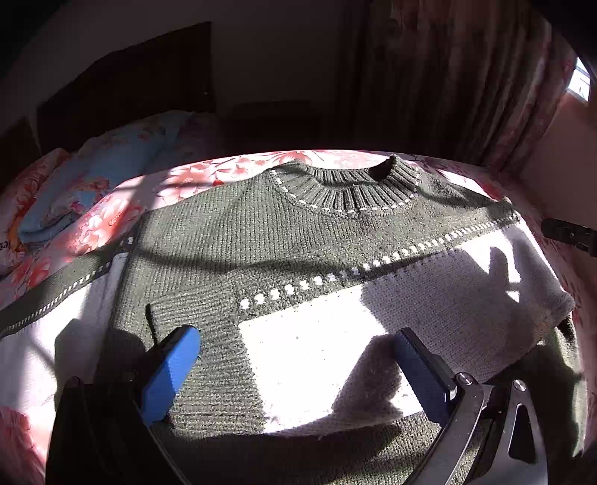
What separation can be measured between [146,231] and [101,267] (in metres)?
0.053

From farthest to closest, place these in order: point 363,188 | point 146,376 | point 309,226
point 363,188 > point 309,226 > point 146,376

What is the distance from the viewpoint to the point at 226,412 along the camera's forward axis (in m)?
0.085

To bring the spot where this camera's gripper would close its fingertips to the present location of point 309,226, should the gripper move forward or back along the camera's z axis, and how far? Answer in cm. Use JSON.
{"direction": "forward", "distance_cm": 3.9}

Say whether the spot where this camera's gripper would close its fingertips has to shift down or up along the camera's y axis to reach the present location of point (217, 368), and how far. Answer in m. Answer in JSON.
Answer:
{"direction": "down", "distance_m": 0.019}

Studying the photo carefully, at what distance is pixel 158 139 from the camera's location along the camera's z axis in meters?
0.682

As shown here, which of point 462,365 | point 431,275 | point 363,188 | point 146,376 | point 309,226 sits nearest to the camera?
point 146,376

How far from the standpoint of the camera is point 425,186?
206 mm

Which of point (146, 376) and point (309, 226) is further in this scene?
point (309, 226)

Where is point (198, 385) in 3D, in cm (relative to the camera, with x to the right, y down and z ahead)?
(-4.8, 6.1, 9.3)

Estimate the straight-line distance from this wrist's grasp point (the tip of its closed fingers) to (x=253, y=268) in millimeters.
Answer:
39

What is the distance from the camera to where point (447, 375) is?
0.211ft

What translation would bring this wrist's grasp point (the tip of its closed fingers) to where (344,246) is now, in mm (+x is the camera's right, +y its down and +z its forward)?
(32, -43, 17)

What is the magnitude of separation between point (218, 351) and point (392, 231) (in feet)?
0.472

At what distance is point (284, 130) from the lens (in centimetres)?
103.7

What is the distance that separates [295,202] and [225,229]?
60mm

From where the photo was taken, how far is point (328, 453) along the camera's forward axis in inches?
2.98

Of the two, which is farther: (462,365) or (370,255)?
(370,255)

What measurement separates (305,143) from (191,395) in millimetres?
1210

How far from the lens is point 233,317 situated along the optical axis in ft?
0.378

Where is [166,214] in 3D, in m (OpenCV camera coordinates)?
(-0.110, -0.038, 0.168)

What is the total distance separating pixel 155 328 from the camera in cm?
10.8

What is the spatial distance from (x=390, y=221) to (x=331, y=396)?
0.456 feet

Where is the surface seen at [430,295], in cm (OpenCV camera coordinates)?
(8.4, 2.2, 12.5)

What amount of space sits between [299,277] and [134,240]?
5.16 inches

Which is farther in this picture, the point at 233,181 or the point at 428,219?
the point at 233,181

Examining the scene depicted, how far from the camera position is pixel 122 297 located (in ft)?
0.382
